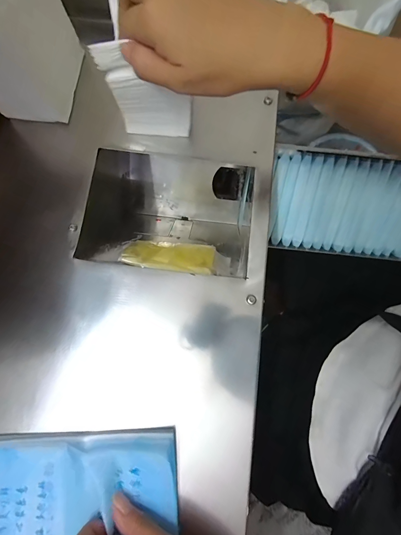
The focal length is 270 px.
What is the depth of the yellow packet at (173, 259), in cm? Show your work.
Edge pixels: (122, 251), (215, 260)
Actual size ~ 10.5 cm
Size in the image = sqrt((215 - 122)**2 + (260 - 251)**2) = 93 px
Depth = focal length * actual size / size in the image = 270 * 10.5 / 93 = 30.5 cm
